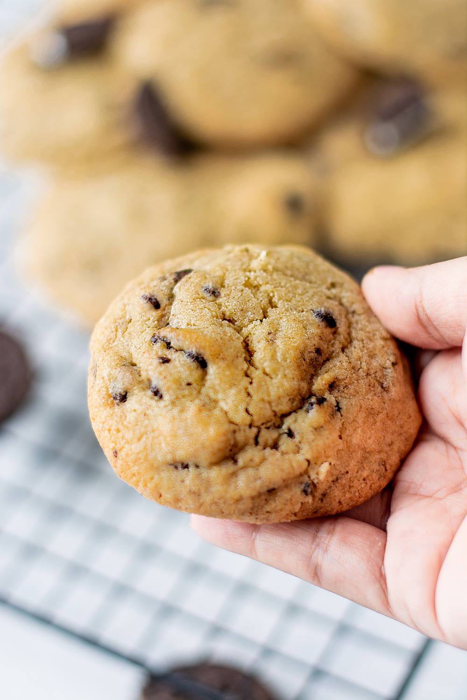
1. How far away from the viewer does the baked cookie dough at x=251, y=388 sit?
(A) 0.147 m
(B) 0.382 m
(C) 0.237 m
(C)
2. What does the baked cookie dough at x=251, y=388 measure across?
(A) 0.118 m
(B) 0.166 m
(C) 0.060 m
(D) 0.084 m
(D)
